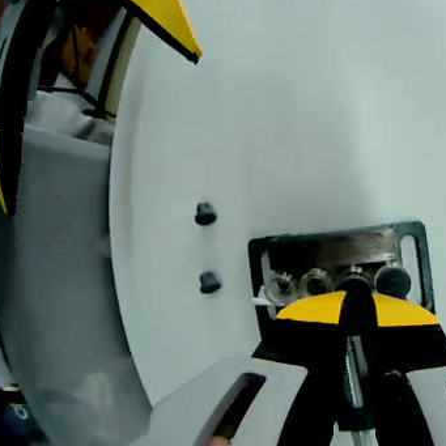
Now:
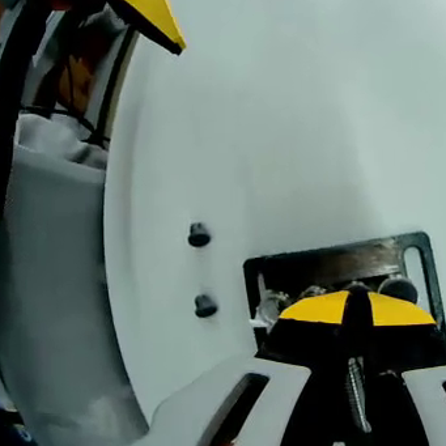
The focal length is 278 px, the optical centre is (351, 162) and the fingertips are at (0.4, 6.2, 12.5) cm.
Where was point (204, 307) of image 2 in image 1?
[208, 284]
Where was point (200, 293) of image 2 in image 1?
[205, 270]
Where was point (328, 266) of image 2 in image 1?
[329, 250]
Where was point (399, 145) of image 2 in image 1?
[402, 138]
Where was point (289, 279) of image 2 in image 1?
[292, 260]
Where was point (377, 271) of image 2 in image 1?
[375, 258]
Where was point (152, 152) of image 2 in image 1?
[158, 131]
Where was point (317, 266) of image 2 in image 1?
[318, 249]
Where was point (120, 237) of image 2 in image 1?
[126, 214]
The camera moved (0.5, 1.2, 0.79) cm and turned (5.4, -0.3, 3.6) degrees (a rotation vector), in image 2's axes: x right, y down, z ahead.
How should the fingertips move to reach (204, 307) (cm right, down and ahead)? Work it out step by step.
Same point in image 1: (208, 284)
Lens distortion: too large to triangulate
Depth: about 16.7 cm
Right of the camera: about -11.1 cm
Down from the camera: about 11.0 cm
From the fingertips = (right, down, depth) - fingertips = (-11.1, 11.0, 16.7) - (0.4, 6.2, 12.5) = (-11.5, 4.8, 4.2) cm
Would the fingertips close on that exact spot? no
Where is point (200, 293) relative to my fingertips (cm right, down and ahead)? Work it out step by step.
Same point in image 1: (205, 270)
Lens distortion: too large to triangulate
Depth: about 18.1 cm
Right of the camera: about -12.1 cm
Down from the camera: about 10.6 cm
From the fingertips = (right, down, depth) - fingertips = (-12.1, 10.6, 18.1) - (0.4, 6.2, 12.5) = (-12.5, 4.4, 5.6) cm
Would the fingertips close on that exact spot? no
